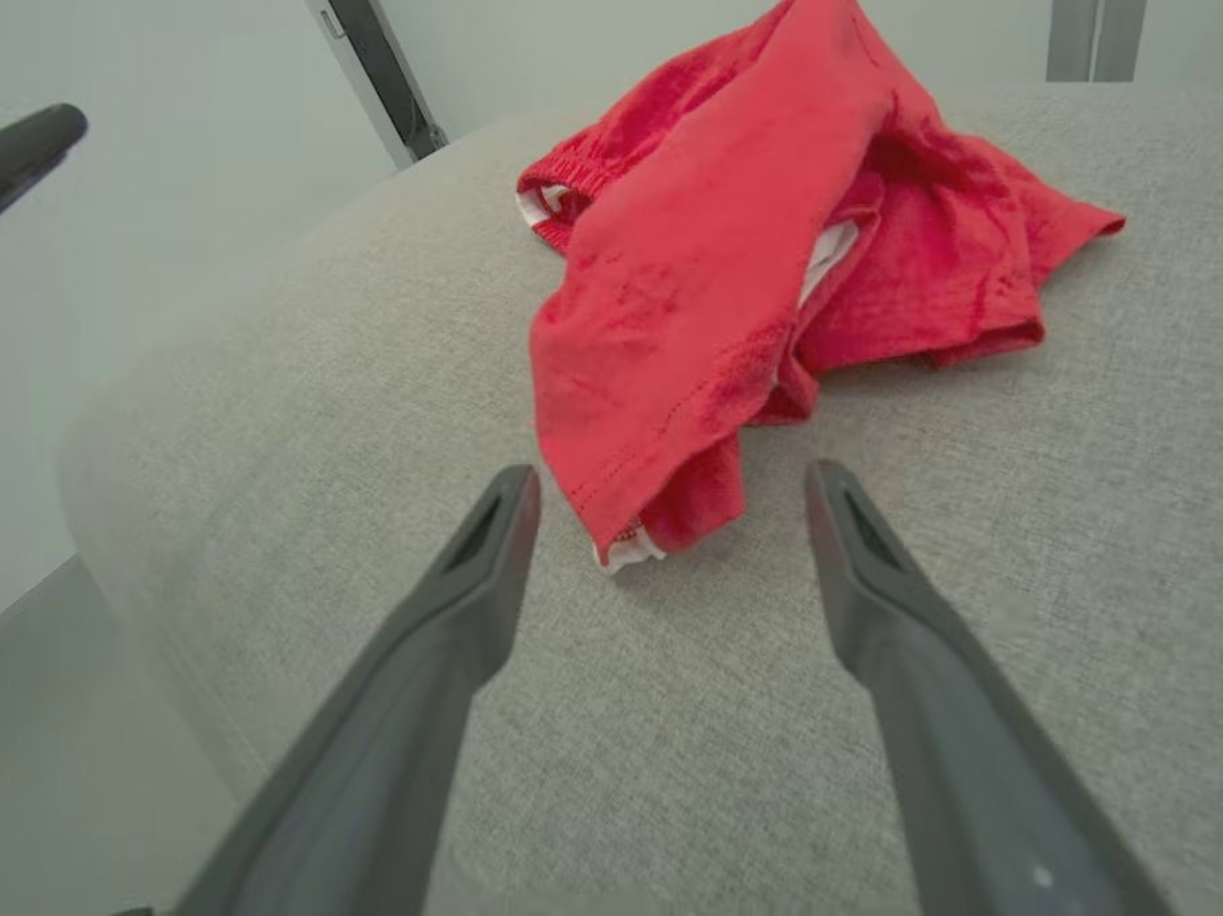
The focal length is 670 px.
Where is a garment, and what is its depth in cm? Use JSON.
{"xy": [725, 283], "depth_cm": 16.5}
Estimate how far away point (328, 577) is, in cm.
24.8
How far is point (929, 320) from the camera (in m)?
0.195
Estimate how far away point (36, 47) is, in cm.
66.6
